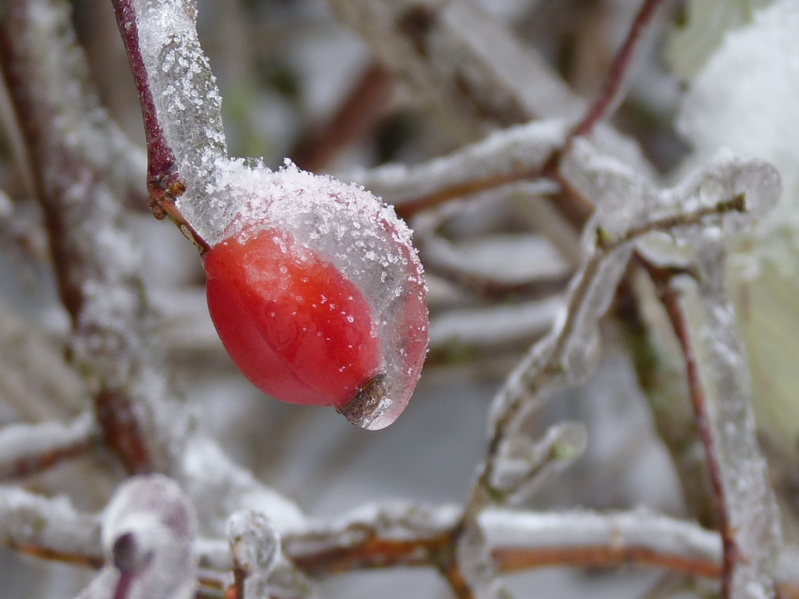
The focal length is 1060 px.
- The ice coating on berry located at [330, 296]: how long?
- about 0.021 m
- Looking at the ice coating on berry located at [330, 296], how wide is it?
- about 0.015 m
